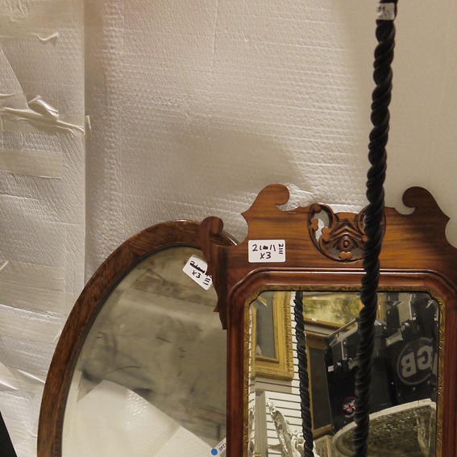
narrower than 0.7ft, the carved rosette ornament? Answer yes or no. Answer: yes
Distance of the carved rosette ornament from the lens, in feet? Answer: approximately 4.8ft
